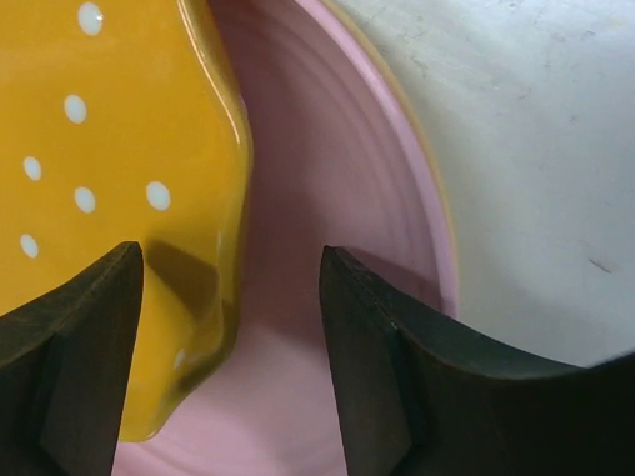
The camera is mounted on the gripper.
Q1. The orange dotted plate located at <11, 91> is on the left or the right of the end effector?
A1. Should be left.

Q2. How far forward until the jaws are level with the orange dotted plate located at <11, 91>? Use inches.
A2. Something like 1.8 inches.

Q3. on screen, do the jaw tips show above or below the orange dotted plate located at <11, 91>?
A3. The jaw tips appear below the orange dotted plate located at <11, 91> in the picture.

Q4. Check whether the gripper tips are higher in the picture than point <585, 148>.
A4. No.

